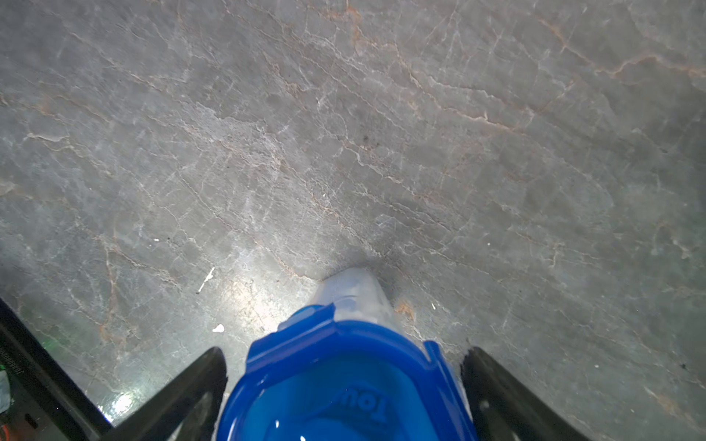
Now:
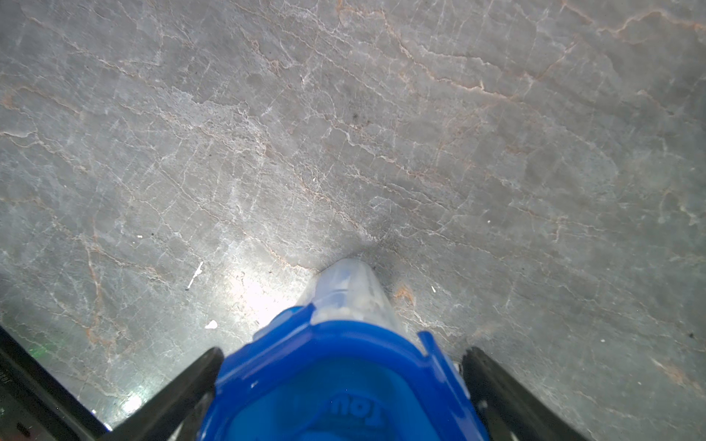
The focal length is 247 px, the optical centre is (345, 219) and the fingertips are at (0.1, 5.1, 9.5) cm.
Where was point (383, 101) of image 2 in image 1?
[392, 126]
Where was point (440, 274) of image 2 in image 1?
[440, 292]
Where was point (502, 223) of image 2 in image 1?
[501, 246]
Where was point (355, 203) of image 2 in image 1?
[362, 219]
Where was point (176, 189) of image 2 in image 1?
[193, 197]
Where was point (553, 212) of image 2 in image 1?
[550, 238]
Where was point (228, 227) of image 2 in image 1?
[240, 235]
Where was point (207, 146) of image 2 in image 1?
[225, 159]
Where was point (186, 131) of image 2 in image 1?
[207, 143]
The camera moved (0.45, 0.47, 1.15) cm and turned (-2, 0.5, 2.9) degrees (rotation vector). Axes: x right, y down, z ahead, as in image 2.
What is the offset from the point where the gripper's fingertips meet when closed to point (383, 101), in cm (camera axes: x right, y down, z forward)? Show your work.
In image 1: (392, 126)
Lens distortion: small, but non-square pixels can throw off triangulation
Depth ≈ 20.9 cm
Right of the camera ≈ 3.2 cm
Down from the camera ≈ -9.3 cm
From the fingertips = (right, down, depth) − fingertips = (3.2, -9.3, 20.9) − (0.1, 5.1, 9.5) = (3.1, -14.4, 11.4) cm
If I closed now, would that point be between the fingertips? no
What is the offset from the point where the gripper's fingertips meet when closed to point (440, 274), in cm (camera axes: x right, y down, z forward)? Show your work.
In image 1: (440, 292)
Lens distortion: small
With the camera's turn undone = (440, 292) rotated by (2, -0.5, -2.9) degrees = (440, 278)
Disparity in y = 278 − 274 = 4 px, too small to triangulate
Depth ≈ 21.3 cm
Right of the camera ≈ 8.2 cm
Down from the camera ≈ 4.4 cm
From the fingertips = (right, down, depth) − fingertips = (8.2, 4.4, 21.3) − (0.1, 5.1, 9.5) = (8.1, -0.7, 11.8) cm
If I closed now, would that point be between the fingertips? no
